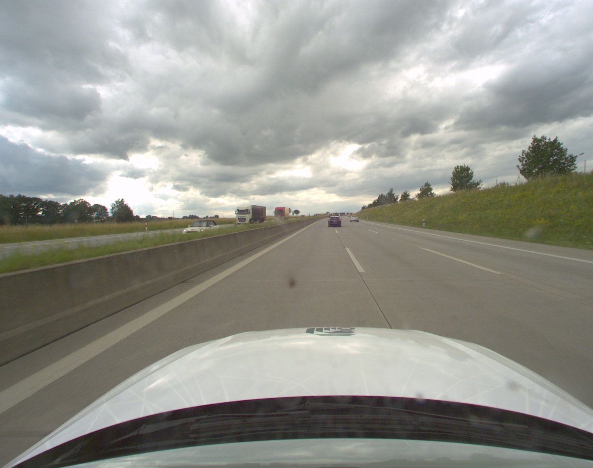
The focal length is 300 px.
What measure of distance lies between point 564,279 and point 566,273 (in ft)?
3.10

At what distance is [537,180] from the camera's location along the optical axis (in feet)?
100

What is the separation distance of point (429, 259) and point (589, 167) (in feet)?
88.6

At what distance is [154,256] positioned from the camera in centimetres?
658

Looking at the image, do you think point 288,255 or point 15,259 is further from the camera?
point 288,255

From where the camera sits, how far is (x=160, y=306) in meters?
5.54

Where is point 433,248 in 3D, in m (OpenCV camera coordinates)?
(6.25, 0.64, 13.09)

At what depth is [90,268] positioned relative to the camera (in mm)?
4950

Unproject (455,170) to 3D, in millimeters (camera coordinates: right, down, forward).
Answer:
(34479, -13448, 60914)

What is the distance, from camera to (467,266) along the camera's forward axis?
8.36m

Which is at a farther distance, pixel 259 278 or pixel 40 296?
pixel 259 278

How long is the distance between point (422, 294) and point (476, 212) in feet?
110

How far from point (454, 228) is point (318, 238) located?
14.8m

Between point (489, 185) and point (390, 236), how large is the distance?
30.0m

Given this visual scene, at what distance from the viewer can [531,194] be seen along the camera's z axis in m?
27.4

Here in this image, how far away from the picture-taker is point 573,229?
17142mm

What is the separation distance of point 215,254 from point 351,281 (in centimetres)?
485

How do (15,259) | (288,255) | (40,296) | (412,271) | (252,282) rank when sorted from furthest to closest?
(288,255)
(412,271)
(252,282)
(15,259)
(40,296)

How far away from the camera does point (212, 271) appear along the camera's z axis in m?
8.73

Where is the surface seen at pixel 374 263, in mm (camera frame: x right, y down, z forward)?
(2494, 912, 9349)

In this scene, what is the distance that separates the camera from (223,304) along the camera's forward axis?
18.1 ft

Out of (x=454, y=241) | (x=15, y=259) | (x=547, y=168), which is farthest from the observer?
(x=547, y=168)
